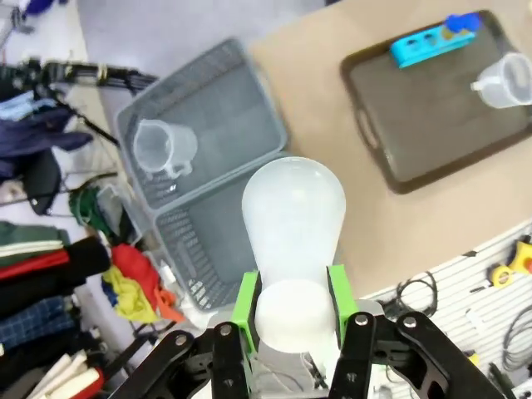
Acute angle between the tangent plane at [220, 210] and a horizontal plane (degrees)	1
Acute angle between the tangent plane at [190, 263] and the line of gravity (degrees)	3
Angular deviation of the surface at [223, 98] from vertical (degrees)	89
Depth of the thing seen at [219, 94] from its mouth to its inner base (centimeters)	12.0
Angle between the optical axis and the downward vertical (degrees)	18
